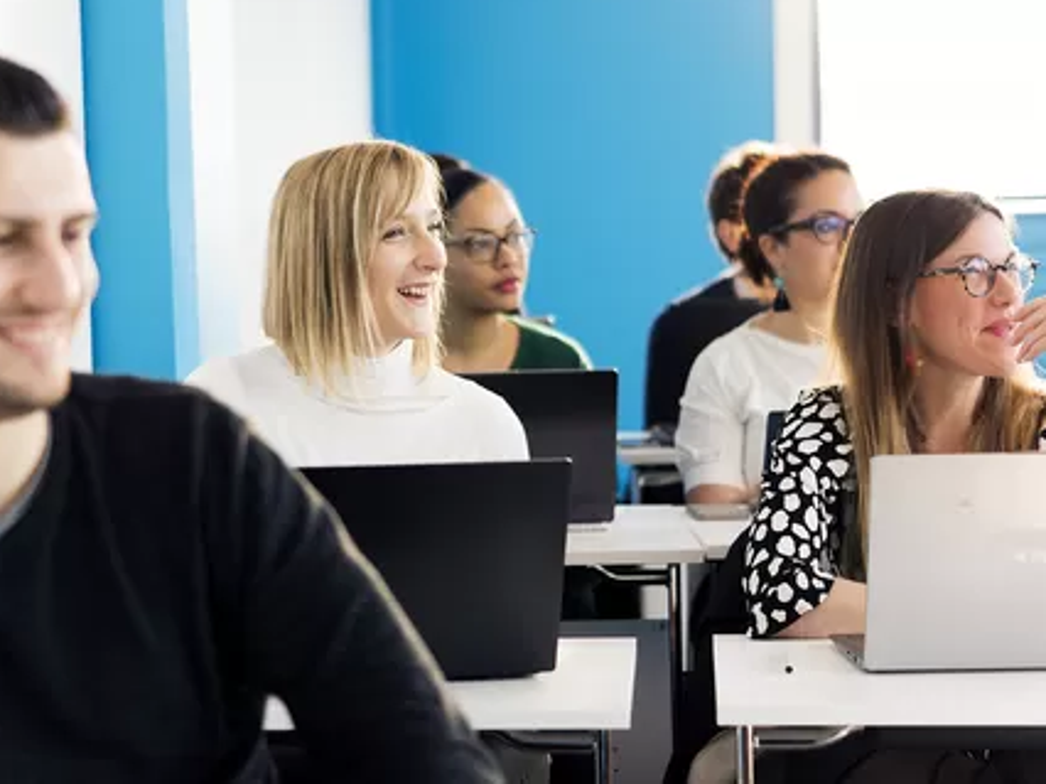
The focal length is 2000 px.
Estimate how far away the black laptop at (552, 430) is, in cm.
375.6
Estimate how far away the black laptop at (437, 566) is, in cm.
237.1
